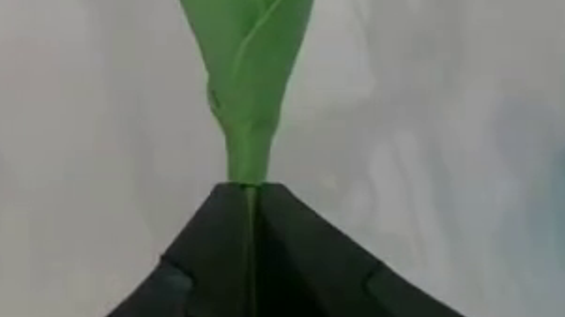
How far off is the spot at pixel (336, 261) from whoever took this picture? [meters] 0.078 meters
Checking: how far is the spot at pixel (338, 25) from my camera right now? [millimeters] 262 millimeters
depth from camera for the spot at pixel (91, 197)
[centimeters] 21.0 centimeters
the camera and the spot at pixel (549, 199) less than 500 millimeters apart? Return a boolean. true
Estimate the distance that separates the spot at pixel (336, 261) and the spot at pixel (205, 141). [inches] 6.0 inches
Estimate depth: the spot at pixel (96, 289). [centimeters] 18.9 centimeters
